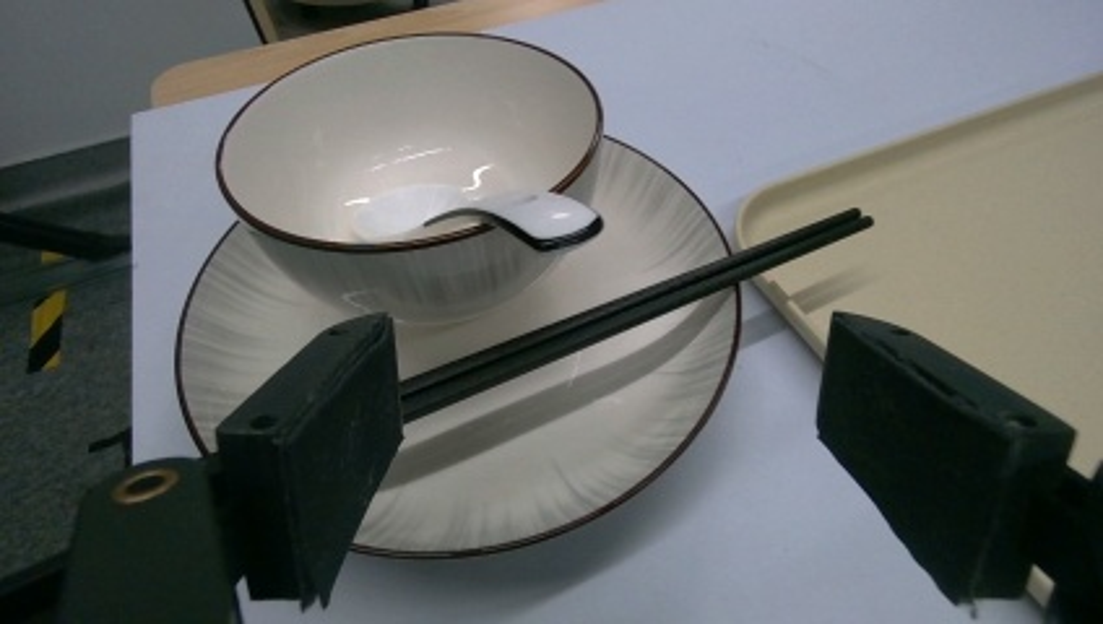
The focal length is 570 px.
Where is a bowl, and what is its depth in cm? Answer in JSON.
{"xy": [420, 120], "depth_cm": 21.4}
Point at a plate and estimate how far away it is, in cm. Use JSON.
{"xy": [537, 453], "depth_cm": 17.4}
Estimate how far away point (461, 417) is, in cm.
18.4
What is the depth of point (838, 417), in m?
0.090
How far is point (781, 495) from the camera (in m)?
0.172
